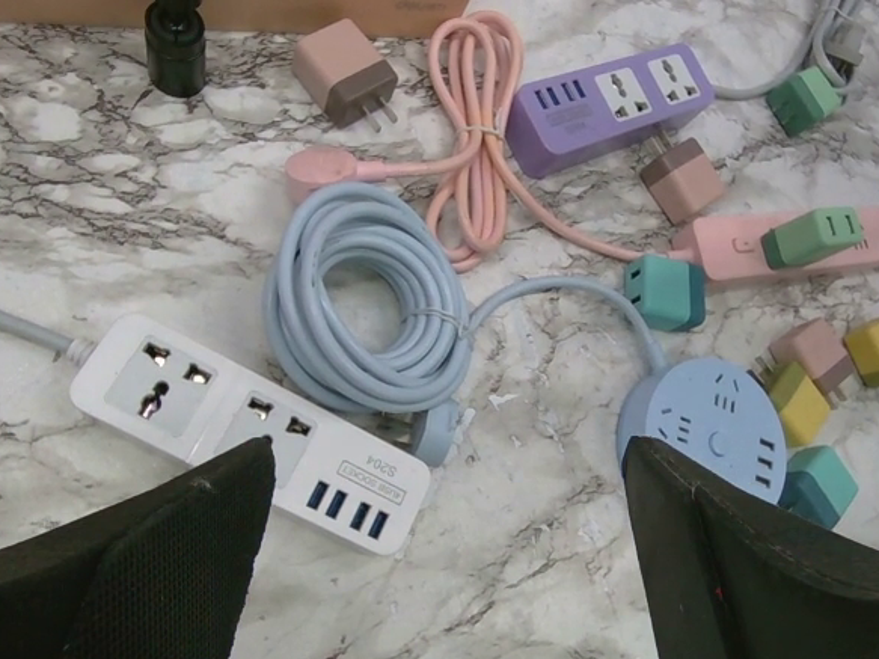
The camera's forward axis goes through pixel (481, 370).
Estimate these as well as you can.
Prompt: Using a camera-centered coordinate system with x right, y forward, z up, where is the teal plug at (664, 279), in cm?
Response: (11.4, 40.8, 5.6)

